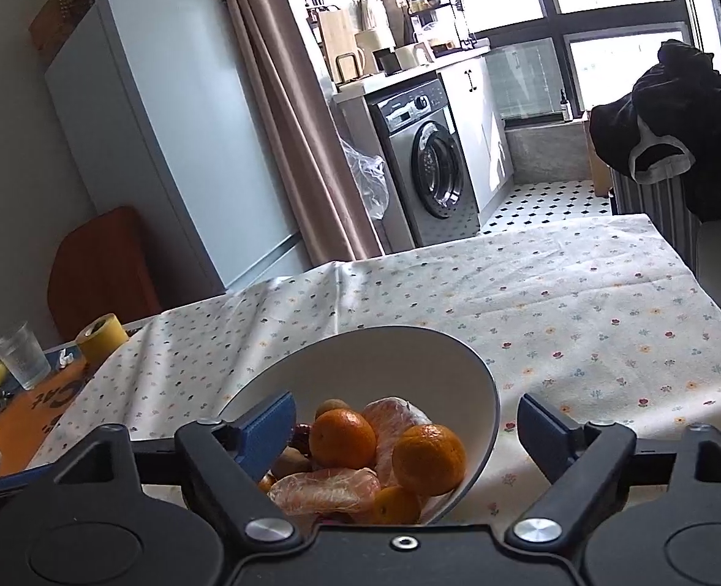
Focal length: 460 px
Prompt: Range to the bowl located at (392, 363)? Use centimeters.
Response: Around 34.1 cm.

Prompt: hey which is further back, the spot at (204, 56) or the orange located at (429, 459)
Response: It's the spot at (204, 56).

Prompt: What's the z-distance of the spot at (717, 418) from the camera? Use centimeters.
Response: Estimated at 19.3 cm.

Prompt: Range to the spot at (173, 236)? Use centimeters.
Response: The camera is 113.2 cm from the spot at (173, 236).

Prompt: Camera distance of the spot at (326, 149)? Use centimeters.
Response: It's roughly 135.5 cm from the lens.

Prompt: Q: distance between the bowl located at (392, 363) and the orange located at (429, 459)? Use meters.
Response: They're about 0.130 m apart.

